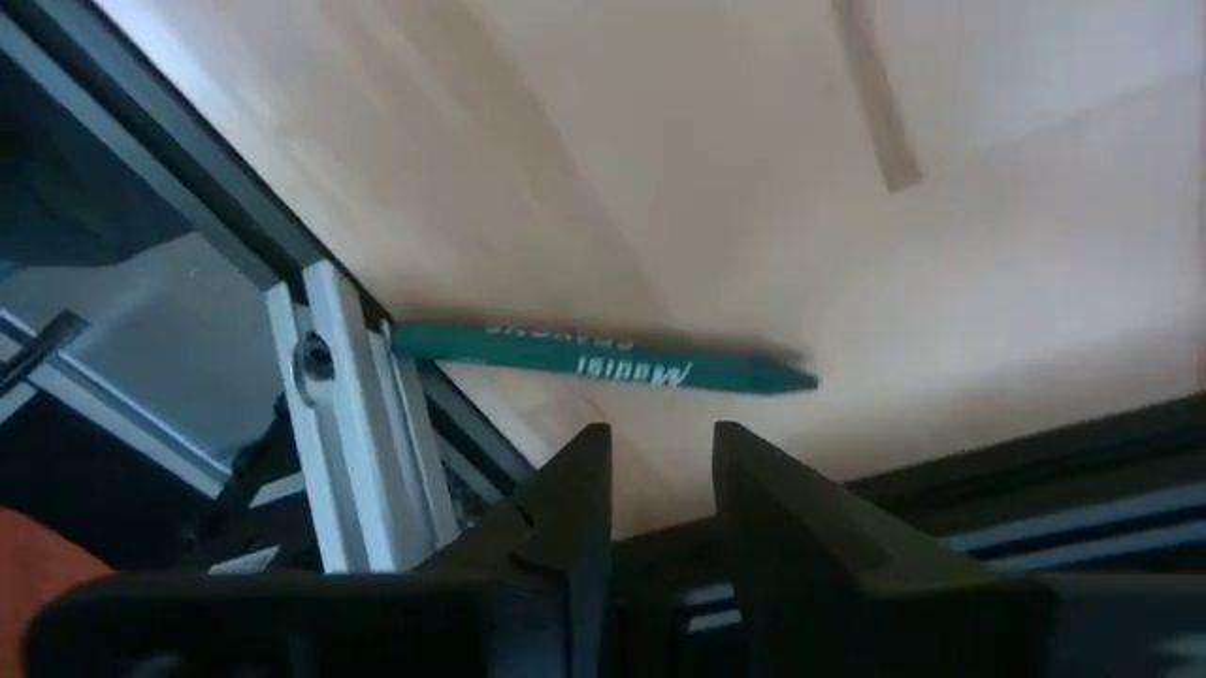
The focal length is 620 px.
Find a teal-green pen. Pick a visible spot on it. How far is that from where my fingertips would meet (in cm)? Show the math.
Where the fingertips would meet: pixel (664, 449), depth ≈ 10.9 cm
Teal-green pen: pixel (600, 358), depth ≈ 12.9 cm
Forward = object depth - fingertip depth = 12.9 - 10.9 = 2.0 cm
Right of the fingertips ≈ -1.1 cm
Down from the fingertips ≈ -1.6 cm
Distance = √(forward² + right² + down²) = √(2.0² + (-1.1)² + (-1.6)²) = 2.8 cm
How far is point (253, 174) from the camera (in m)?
0.11
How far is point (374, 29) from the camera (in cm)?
9.4
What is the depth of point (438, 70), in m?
0.10
